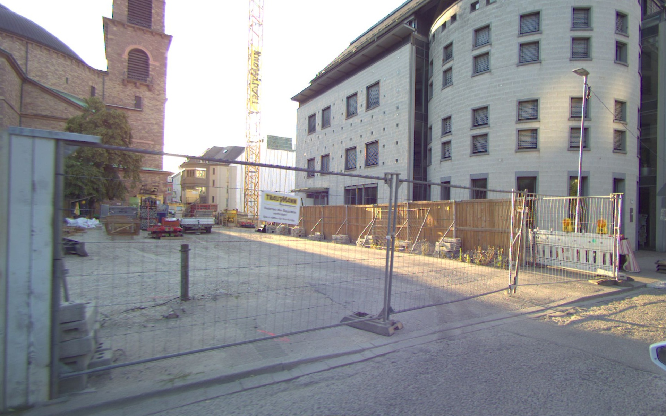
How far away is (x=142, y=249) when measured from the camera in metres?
11.3

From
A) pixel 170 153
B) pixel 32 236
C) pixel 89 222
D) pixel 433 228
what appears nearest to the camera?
pixel 32 236

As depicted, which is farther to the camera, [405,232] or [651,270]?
[405,232]

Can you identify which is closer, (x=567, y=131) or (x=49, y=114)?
(x=567, y=131)

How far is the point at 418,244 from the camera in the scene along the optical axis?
12952 millimetres

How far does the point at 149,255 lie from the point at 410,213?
32.0 feet

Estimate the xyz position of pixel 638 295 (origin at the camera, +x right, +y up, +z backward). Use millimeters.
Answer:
(6013, -1614, -6776)

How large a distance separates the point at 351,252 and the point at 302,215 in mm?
12042

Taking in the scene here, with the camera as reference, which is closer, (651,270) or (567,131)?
(651,270)

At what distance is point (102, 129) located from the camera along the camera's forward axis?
102ft

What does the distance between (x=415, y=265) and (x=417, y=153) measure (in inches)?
626

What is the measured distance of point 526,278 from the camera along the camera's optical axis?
7967mm

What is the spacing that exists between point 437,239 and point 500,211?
218 centimetres

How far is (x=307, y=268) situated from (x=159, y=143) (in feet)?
182

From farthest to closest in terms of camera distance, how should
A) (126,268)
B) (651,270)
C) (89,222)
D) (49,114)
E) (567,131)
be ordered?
(49,114), (89,222), (567,131), (651,270), (126,268)

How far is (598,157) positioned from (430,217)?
25.2 ft

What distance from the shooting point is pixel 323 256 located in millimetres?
10270

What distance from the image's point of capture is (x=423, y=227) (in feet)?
45.4

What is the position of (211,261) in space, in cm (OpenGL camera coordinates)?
(-334, -132, -919)

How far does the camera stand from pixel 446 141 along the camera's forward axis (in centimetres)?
1759

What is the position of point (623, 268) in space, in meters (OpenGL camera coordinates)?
(8.27, -1.61, -9.83)

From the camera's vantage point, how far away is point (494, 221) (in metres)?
11.1

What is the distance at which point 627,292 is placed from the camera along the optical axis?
7195 millimetres
